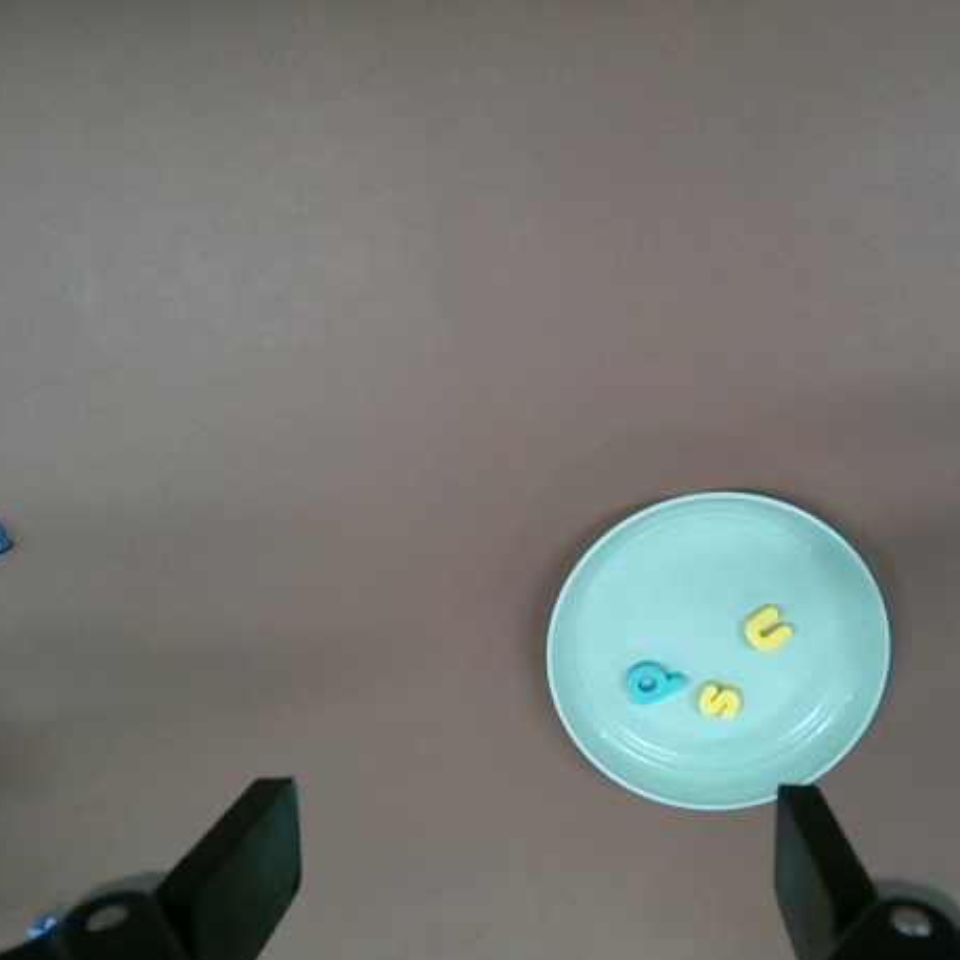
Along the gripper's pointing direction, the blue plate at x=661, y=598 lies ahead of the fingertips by 31.6 cm.
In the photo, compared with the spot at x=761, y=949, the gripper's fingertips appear higher.
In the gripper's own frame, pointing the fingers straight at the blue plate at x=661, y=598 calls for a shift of 5.1 cm to the right and 3.2 cm down.
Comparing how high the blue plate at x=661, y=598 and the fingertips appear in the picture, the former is higher.
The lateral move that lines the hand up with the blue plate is 5.1 cm to the right.
